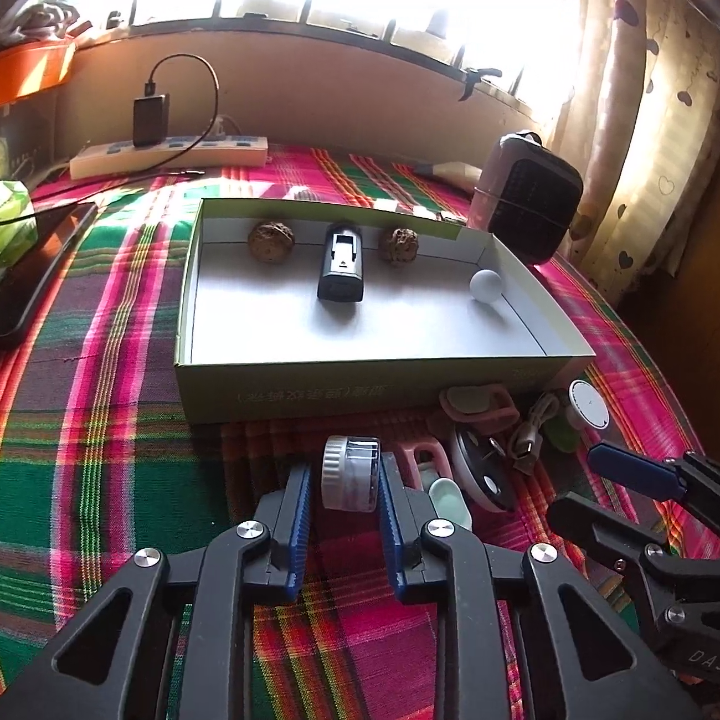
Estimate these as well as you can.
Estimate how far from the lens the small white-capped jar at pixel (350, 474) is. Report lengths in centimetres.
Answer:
Roughly 10.5 centimetres.
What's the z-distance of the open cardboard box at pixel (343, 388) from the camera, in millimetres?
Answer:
It's 132 millimetres away.
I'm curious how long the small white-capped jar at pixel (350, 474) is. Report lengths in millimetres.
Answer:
26 millimetres.
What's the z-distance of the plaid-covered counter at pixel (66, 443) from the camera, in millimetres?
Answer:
It's about 107 millimetres away.
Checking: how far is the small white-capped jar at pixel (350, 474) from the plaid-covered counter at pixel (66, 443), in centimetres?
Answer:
I'd say 11.9 centimetres.
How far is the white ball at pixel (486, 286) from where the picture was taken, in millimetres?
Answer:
About 231 millimetres.
